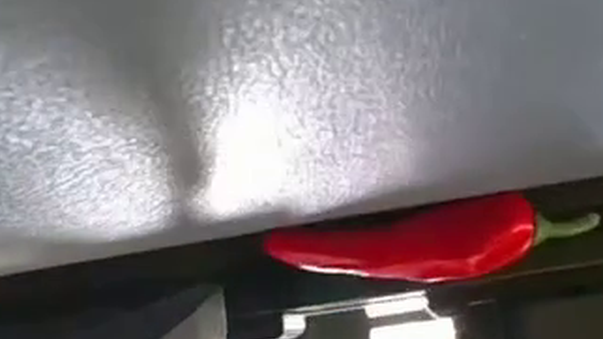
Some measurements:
Input: How far off is the red chili pepper located at column 414, row 240 from the spot at column 594, row 118?
Output: 4.8 centimeters
Input: Looking at this photo, what's the depth of the spot at column 384, row 188?
Output: 10.0 centimeters
Input: The spot at column 384, row 188 is how far from the spot at column 499, row 248?
Output: 3.0 centimeters
Input: What's the distance to the red chili pepper located at column 414, row 240 from the camera position?
Output: 11.6 centimeters
Input: What is the Euclidean distance between the spot at column 235, row 150 and the spot at column 478, row 300?
Output: 8.0 centimeters
Input: How much distance separates the camera from the spot at column 235, row 150?
Output: 7.3 centimeters
Input: Could you figure out which of the spot at column 499, row 248 and the spot at column 594, row 118 is farther away?
Output: The spot at column 499, row 248
